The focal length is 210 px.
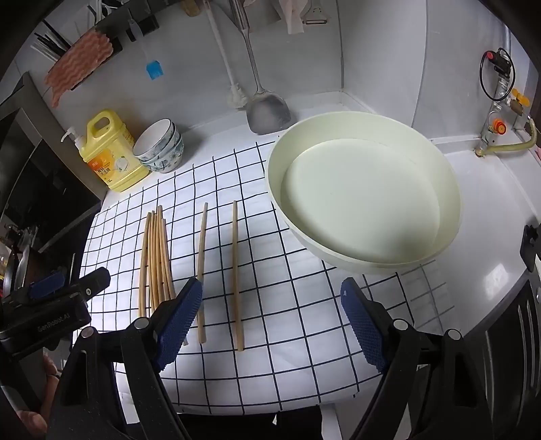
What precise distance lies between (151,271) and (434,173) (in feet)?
1.657

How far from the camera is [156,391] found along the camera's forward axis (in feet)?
0.138

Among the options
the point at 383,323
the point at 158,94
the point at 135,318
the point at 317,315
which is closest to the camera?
the point at 383,323

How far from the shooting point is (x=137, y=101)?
0.347 m

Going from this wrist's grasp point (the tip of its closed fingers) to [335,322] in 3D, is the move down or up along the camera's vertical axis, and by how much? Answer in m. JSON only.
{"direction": "down", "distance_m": 0.075}

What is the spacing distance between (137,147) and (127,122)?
0.304 ft

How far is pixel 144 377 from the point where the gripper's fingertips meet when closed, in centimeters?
9.5

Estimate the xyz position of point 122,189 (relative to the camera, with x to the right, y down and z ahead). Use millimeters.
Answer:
(-405, -111, 453)

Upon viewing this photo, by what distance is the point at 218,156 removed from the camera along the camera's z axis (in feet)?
1.311

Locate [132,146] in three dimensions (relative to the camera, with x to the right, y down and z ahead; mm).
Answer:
(-330, -200, 385)

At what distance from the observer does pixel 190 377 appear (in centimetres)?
21.6

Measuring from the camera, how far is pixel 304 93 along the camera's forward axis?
446 mm

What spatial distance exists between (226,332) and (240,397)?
92 millimetres

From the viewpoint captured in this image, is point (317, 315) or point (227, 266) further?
point (227, 266)

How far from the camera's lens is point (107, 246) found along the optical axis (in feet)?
1.212

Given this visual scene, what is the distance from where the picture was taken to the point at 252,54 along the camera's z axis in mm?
295

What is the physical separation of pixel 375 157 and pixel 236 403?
43.0 cm

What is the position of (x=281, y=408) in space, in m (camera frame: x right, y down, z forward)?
(0.012, 0.209, 0.179)

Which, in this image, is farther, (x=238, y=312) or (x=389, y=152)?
(x=389, y=152)

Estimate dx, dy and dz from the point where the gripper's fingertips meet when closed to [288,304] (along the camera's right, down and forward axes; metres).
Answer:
(0.021, 0.057, 0.124)

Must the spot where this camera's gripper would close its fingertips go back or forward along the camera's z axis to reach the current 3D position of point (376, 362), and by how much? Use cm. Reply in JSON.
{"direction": "back", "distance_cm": 6.5}

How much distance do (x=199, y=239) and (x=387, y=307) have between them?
29.8 cm

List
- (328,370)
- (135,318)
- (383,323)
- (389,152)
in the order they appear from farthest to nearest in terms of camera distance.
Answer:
(389,152) > (135,318) > (328,370) > (383,323)

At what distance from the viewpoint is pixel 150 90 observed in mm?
337

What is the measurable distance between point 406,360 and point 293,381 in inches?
7.82

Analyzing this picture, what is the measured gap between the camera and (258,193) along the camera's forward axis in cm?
35.1
